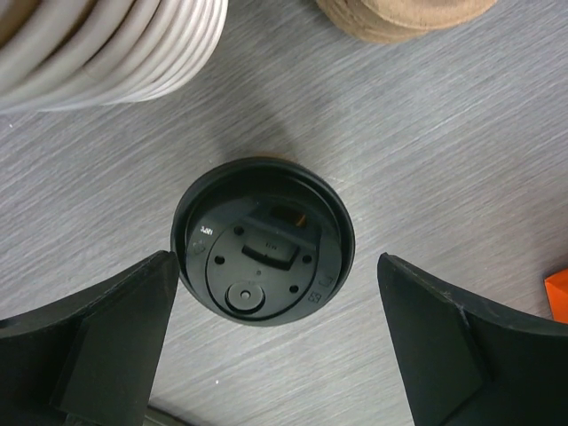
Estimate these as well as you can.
<question>Which is closer: pixel (351, 102), pixel (298, 239)?</question>
<answer>Pixel (298, 239)</answer>
<question>I'd like the distance from the camera to pixel (355, 153).</question>
<answer>24.7 cm</answer>
<question>Along the viewing direction, how far away is pixel (196, 287)?</question>
<answer>16.1 cm</answer>
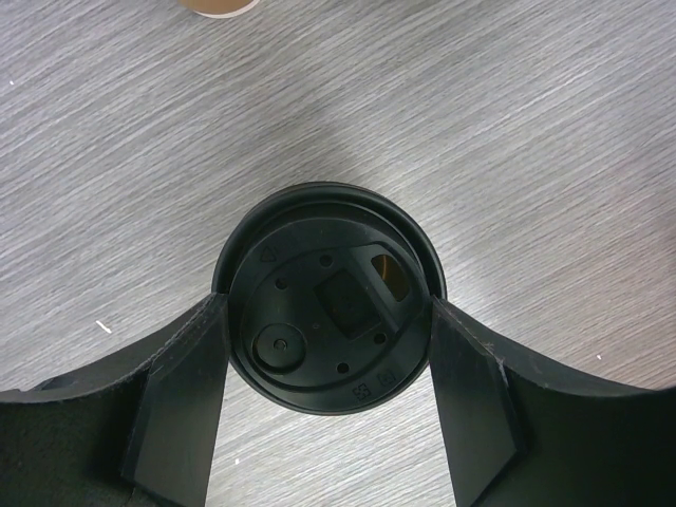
<question>Which is closer: pixel (220, 264), pixel (377, 481)?</question>
<answer>Pixel (220, 264)</answer>
<question>I'd like the distance from the camera to pixel (461, 257).</question>
<answer>24.5 cm</answer>
<question>Along the viewing direction, how far away is pixel (169, 221)?</question>
<answer>24.1 cm</answer>
